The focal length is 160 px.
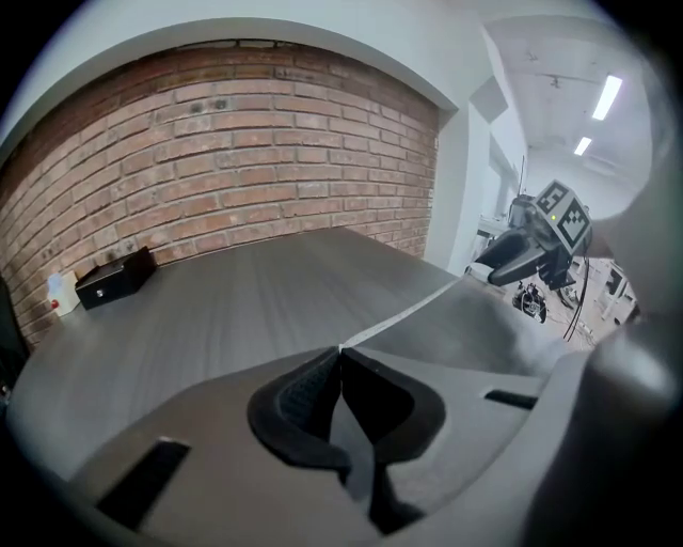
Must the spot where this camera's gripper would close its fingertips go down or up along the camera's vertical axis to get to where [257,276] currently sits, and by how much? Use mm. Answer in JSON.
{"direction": "up", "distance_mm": 44}

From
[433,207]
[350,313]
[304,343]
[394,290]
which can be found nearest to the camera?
[304,343]

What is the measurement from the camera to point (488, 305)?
22.0 centimetres

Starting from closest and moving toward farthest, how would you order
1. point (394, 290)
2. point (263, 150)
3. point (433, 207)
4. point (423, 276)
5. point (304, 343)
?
1. point (304, 343)
2. point (394, 290)
3. point (423, 276)
4. point (263, 150)
5. point (433, 207)

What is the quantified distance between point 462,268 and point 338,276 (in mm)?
1283

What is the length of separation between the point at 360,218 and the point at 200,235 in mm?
604

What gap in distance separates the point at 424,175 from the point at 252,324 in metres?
1.042

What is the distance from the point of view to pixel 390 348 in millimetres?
166

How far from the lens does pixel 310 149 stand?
0.461m

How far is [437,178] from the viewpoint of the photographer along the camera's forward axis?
33.00 inches

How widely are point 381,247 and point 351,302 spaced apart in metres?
0.254

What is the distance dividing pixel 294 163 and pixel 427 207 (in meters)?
0.832

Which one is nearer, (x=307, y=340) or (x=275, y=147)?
(x=307, y=340)

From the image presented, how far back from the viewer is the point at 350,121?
0.475 meters

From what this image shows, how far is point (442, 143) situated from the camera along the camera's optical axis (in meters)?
0.720

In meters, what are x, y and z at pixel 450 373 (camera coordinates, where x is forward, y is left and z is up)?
(0.134, -0.117, -0.108)

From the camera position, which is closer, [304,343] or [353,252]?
[304,343]

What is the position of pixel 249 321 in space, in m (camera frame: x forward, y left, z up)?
(0.201, 0.127, -0.069)

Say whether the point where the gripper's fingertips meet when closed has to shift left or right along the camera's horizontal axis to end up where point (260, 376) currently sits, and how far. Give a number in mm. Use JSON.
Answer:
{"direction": "left", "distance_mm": 89}

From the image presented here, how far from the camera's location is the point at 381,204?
2.341 feet

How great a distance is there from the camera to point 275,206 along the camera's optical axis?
49.0cm

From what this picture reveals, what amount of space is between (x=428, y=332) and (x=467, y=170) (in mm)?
995

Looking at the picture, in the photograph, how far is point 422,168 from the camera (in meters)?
0.752

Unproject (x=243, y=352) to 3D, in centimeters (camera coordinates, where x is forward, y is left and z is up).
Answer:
(15.8, 11.2, -9.3)

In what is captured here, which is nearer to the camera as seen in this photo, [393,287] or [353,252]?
[393,287]

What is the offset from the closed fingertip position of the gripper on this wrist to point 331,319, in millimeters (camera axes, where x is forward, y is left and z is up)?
(97, 21, -11)

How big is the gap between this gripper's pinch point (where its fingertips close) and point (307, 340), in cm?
8.8
